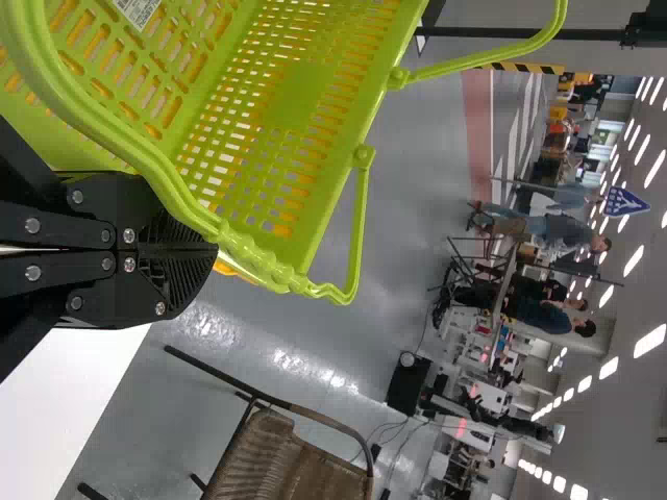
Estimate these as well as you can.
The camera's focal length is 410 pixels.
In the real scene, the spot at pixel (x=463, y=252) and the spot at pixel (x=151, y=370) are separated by 4.72 meters, point to point.
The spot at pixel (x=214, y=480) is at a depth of 1.22 meters.
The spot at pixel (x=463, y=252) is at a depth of 5.51 meters.
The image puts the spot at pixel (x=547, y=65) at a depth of 3.04 meters.
